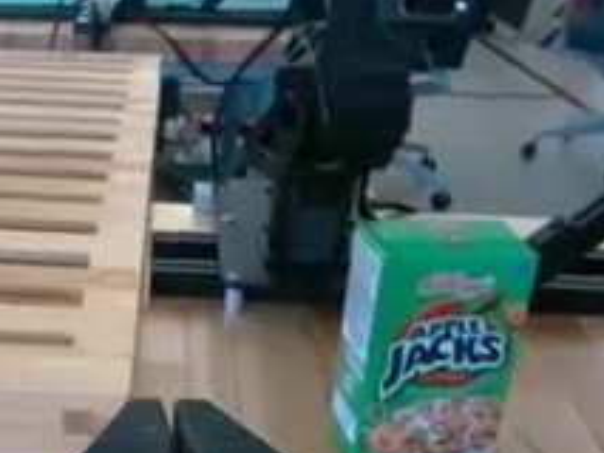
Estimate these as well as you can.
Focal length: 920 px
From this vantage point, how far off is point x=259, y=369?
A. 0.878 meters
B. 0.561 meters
B. 0.561 meters
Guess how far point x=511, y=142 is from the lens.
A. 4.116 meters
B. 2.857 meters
A. 4.116 meters
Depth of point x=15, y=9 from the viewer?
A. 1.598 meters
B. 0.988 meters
A. 1.598 meters
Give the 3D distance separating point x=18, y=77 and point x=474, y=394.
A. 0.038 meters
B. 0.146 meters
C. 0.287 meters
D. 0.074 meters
C. 0.287 meters
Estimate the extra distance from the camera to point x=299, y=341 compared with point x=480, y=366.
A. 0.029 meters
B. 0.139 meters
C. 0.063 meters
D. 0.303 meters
B. 0.139 meters
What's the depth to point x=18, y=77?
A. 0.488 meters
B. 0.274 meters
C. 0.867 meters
A. 0.488 meters
